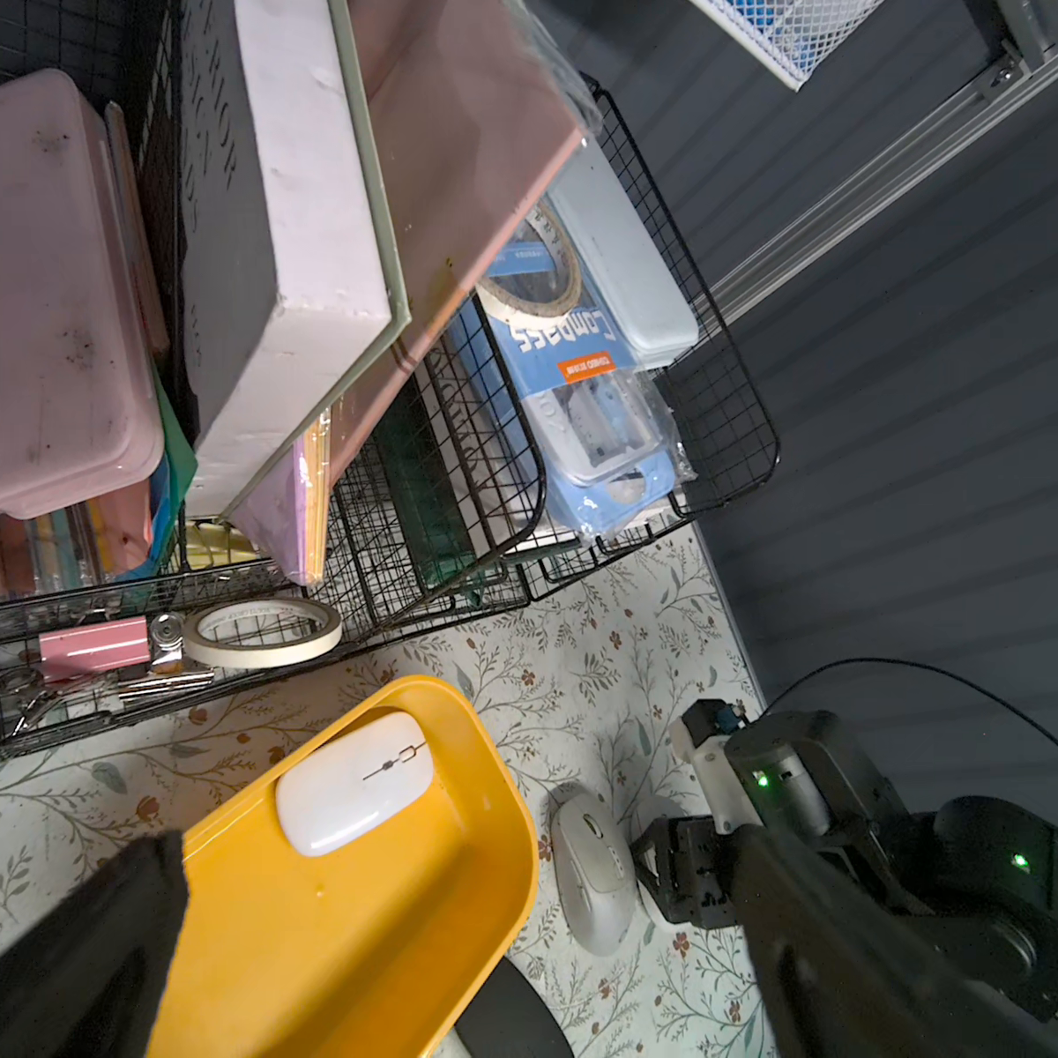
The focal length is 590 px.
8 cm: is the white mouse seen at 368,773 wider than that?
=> nope
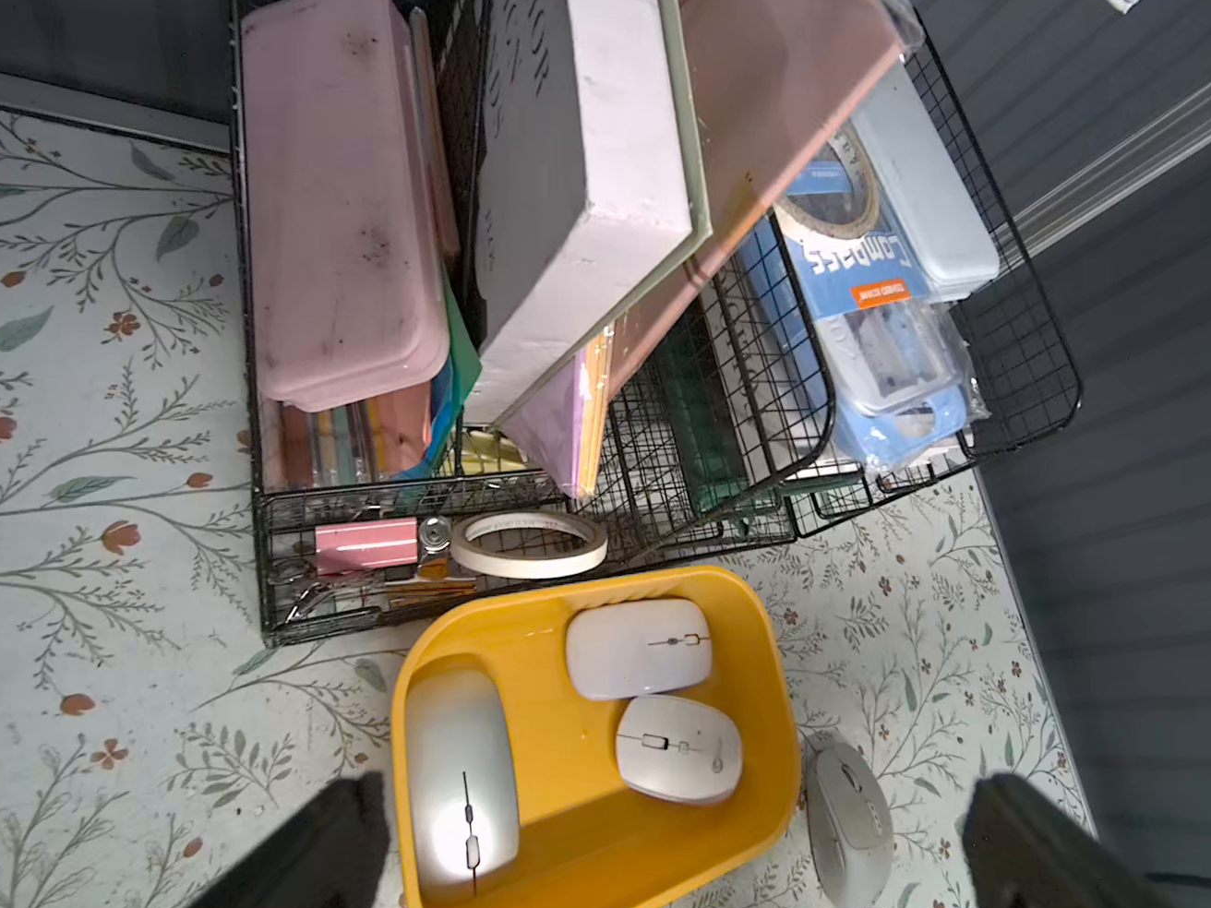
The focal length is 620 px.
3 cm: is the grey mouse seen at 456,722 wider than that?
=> yep
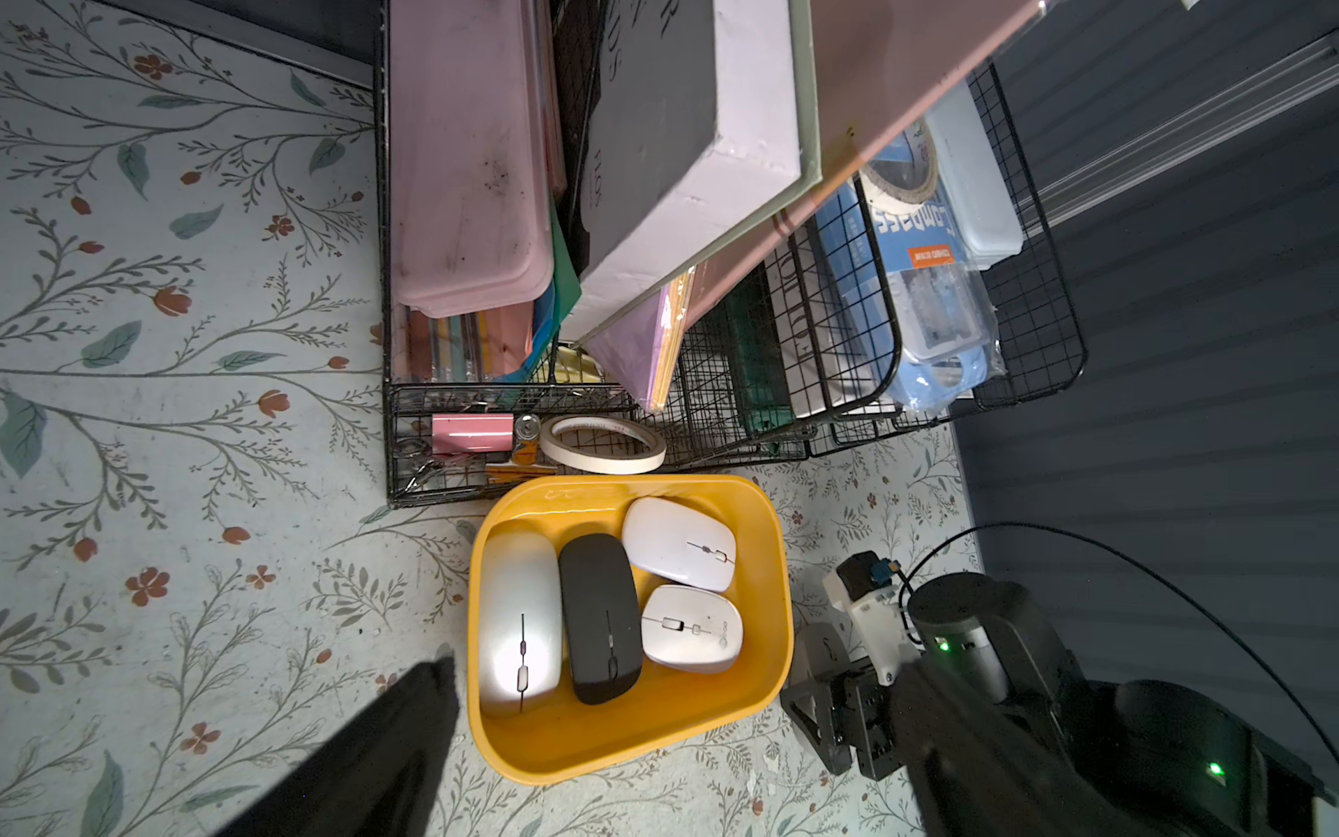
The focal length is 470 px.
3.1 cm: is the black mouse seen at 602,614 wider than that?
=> yep
